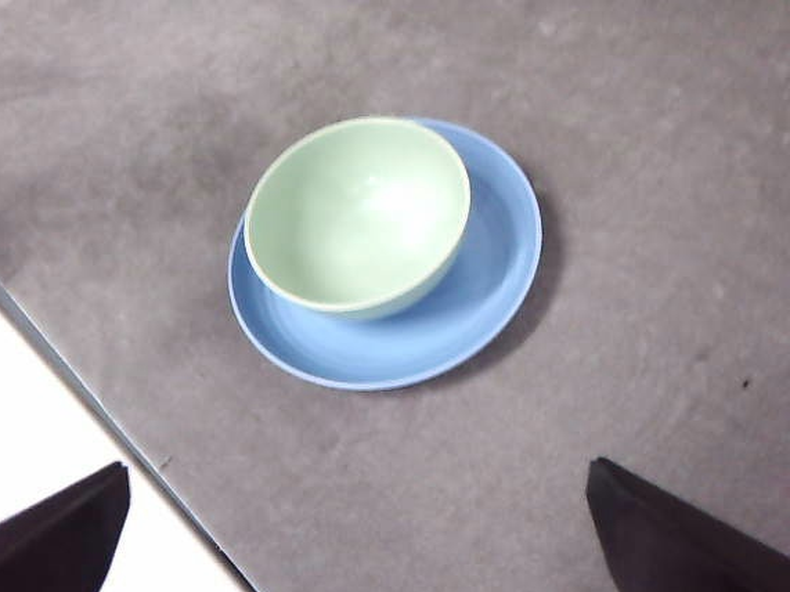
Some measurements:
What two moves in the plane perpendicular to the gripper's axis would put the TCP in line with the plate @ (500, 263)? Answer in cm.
8.6 to the right; 2.8 down
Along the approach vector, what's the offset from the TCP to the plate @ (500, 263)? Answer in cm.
26.6
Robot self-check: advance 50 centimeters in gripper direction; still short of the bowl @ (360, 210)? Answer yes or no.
No.
